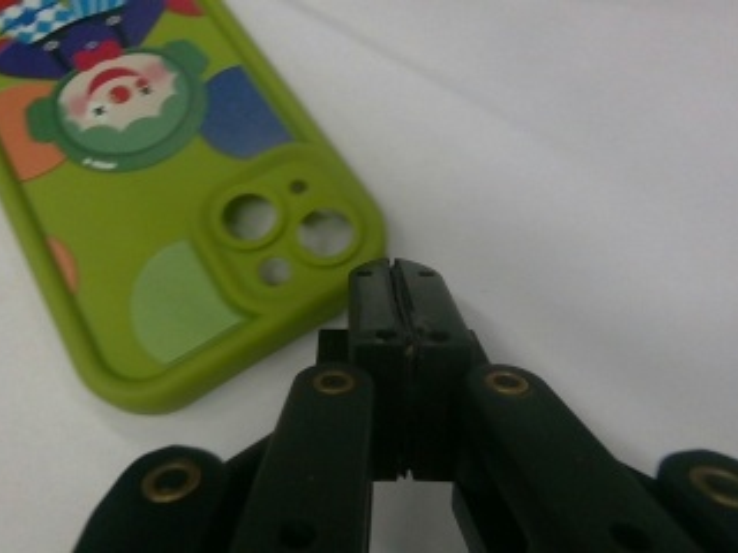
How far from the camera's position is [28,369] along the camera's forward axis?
0.111m

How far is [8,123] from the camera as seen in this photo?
122 mm

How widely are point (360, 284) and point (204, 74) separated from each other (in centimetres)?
8.1

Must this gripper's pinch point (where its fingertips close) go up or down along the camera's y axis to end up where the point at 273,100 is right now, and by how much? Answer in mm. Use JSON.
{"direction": "up", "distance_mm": 53}

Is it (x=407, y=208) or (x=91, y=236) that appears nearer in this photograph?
(x=91, y=236)

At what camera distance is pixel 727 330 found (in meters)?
0.128

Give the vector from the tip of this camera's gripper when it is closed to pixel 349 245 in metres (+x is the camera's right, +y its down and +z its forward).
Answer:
(-0.007, -0.013, 0.001)

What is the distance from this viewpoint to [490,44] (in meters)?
0.156

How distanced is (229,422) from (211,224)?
1.79 inches

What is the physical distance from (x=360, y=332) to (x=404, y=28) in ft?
0.384

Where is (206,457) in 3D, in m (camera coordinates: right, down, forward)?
(-0.020, 0.022, 0.059)

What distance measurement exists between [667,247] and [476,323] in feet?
0.186

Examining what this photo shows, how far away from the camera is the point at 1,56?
129mm

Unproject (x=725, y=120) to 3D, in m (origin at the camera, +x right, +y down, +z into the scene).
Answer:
(0.104, -0.046, 0.152)

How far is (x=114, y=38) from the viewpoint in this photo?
0.439 ft

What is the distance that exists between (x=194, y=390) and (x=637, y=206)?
0.123m

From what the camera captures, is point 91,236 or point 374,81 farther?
point 374,81

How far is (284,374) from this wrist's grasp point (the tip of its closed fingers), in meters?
0.028

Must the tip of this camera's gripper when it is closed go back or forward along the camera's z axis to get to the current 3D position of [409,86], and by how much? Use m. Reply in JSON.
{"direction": "forward", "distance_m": 0.036}

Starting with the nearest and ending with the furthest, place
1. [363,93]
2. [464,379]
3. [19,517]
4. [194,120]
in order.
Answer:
[464,379] < [19,517] < [194,120] < [363,93]

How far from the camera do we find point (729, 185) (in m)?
0.144

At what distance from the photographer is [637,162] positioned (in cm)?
14.4

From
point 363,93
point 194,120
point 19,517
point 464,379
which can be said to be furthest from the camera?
point 363,93

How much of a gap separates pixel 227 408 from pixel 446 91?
107 mm

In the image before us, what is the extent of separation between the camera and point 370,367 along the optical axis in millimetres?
76

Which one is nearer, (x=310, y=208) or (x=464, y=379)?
(x=464, y=379)

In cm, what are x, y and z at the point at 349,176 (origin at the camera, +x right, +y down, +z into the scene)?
(-0.5, -2.4, 12.2)
